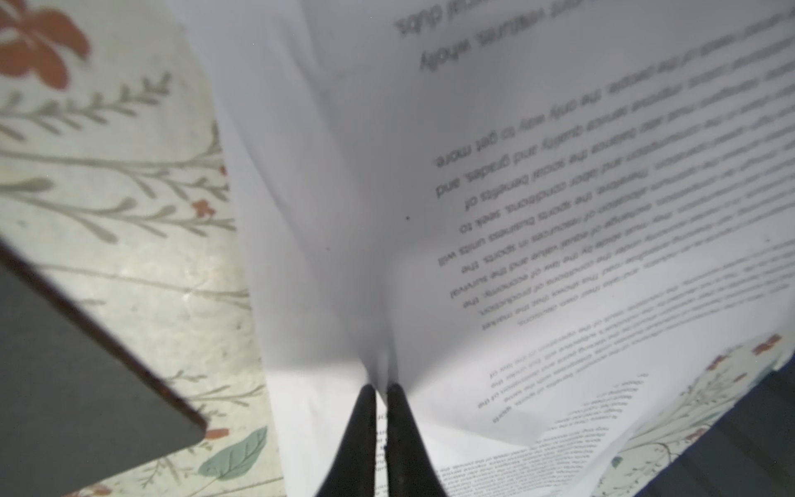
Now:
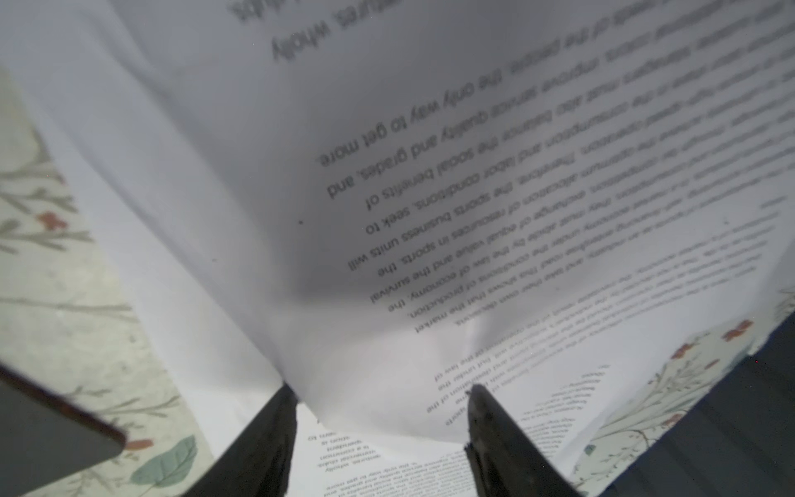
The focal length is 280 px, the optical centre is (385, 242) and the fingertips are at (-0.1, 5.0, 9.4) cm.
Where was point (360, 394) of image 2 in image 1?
[423, 391]
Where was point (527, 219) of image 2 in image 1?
[598, 227]
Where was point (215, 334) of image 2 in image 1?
[311, 324]
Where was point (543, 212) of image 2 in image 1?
[613, 221]
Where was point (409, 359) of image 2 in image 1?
[471, 355]
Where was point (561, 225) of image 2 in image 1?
[626, 234]
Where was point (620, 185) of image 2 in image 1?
[682, 199]
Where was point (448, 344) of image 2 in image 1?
[507, 344]
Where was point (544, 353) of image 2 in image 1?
[589, 359]
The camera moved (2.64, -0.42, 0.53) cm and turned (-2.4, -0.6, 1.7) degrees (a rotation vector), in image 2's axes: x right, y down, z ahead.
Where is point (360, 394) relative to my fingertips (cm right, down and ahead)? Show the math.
Match in image 1: (423, 391)
Lens distortion: small
Corrected for the turn = (423, 391) rotated by (2.4, 0.6, -1.7) degrees = (429, 375)
Parallax in x = 429 − 360 = 69 px
Pixels from centre = 429 − 385 = 44 px
Depth = (focal length × move right − pixels from centre × move ahead) ÷ parallax = (280 × 2.64 − 44 × 0.53) ÷ 69 = (739.2 − 23.32) ÷ 69 = 715.88 ÷ 69 = 10.4 cm
Right of the camera ≈ -0.9 cm
Down from the camera ≈ 5.3 cm
From the fingertips = (right, down, depth) − fingertips = (-0.9, 5.3, 10.4) − (-0.1, 5.0, 9.4) = (-0.8, 0.3, 1.0) cm
Between the fingers? maybe
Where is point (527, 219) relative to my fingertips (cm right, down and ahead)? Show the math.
Match in image 1: (598, 227)
Lens distortion: small
Corrected for the turn = (598, 227) rotated by (2.4, 0.6, -1.7) degrees = (603, 209)
Parallax in x = 603 − 527 = 76 px
Pixels from centre = 603 − 385 = 218 px
Depth = (focal length × move right − pixels from centre × move ahead) ÷ parallax = (280 × 2.64 − 218 × 0.53) ÷ 76 = (739.2 − 115.54) ÷ 76 = 623.66 ÷ 76 = 8.2 cm
Right of the camera = (x − centre x) × depth ÷ focal length = (527 − 385) × 8.2 ÷ 280 = 4.2 cm
Down from the camera = (y − centre y) × depth ÷ focal length = (219 − 242) × 8.2 ÷ 280 = -0.7 cm
From the fingertips = (right, down, depth) − fingertips = (4.2, -0.7, 8.2) − (-0.1, 5.0, 9.4) = (4.3, -5.7, -1.2) cm
Between the fingers? no
